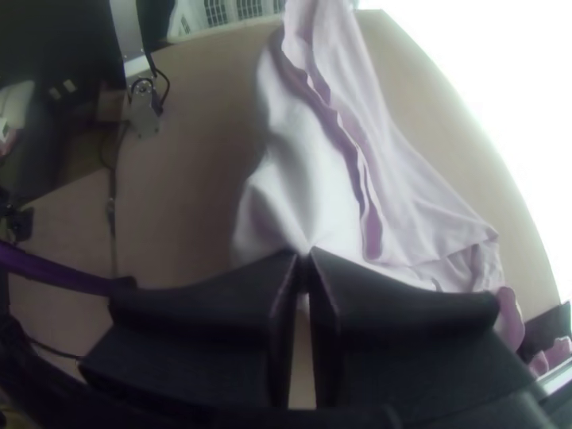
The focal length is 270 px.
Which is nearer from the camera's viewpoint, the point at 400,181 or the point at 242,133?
the point at 400,181

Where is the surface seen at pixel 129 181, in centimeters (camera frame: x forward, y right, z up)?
(44.9, -29.3, 5.3)

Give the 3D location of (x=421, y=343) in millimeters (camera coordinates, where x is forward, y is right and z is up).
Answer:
(38, 22, -22)

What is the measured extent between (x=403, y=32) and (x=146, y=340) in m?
0.82

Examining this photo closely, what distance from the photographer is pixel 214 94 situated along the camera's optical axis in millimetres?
508

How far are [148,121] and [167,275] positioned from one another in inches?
11.58

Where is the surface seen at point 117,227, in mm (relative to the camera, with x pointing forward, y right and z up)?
(419, -300, -32)

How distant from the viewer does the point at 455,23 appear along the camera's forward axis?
0.50m

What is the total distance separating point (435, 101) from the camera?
0.48 m

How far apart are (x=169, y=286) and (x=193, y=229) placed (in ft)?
0.32

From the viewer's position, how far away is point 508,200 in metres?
0.39

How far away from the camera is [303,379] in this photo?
32.8cm

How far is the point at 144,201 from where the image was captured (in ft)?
1.42

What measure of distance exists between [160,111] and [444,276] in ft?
1.94

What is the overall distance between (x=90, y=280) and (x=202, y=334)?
0.35 metres

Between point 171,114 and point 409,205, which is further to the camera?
point 171,114

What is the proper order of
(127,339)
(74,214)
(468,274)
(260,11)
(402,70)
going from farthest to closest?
1. (260,11)
2. (402,70)
3. (74,214)
4. (468,274)
5. (127,339)

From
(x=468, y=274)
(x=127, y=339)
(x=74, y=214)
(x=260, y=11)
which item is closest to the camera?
(x=127, y=339)

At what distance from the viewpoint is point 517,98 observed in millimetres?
417

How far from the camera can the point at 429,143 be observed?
44.5 centimetres

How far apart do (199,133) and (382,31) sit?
54.8 cm

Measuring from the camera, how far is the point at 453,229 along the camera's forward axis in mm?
366

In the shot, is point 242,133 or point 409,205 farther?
point 242,133
